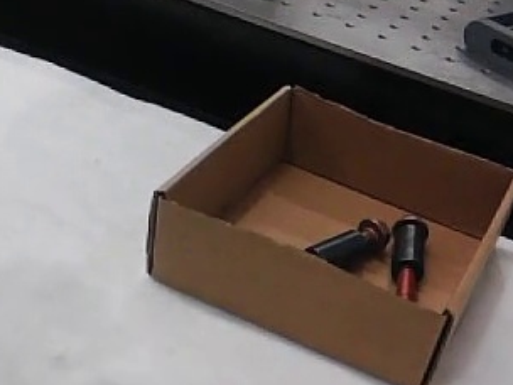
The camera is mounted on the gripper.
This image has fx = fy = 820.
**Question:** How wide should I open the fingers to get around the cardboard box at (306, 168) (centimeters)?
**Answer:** 15.2 cm.

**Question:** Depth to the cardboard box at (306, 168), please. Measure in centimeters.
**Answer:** 52.3 cm.

